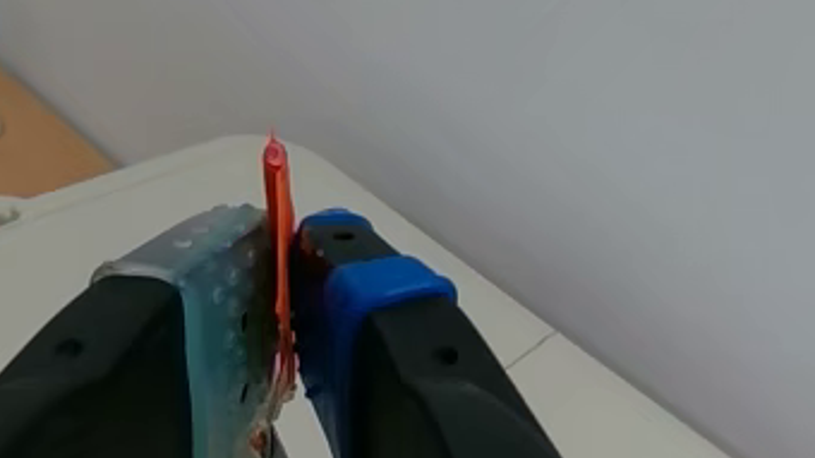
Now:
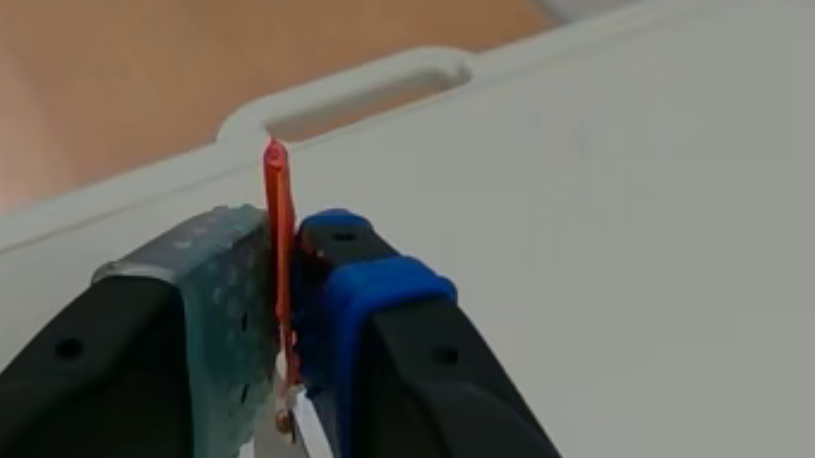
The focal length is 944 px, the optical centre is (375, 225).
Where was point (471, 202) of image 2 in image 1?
[14, 307]
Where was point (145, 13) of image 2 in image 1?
out of view
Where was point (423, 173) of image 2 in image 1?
out of view
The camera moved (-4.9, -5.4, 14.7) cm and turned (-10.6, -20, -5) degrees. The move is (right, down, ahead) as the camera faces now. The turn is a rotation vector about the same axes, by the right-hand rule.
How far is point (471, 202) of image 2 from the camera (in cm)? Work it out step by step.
Same point in image 1: (14, 307)
Lens distortion: small
With the camera's turn undone = (14, 307) rotated by (10.6, 20, 5) degrees = (362, 115)
Shift in x = 362 − 471 = -109 px
Pixels from centre = 362 − 375 = -13 px
Depth = (focal length × move right − pixels from centre × move ahead) / shift = (944 × (-4.9) − (-13) × 14.7) / (-109) = (-4625.6 − (-191.1)) / (-109) = -4434.5 / (-109) = 40.7 cm
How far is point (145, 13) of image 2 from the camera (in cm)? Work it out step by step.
Same point in image 1: out of view, so can't triangulate
Depth ≈ 80.6 cm
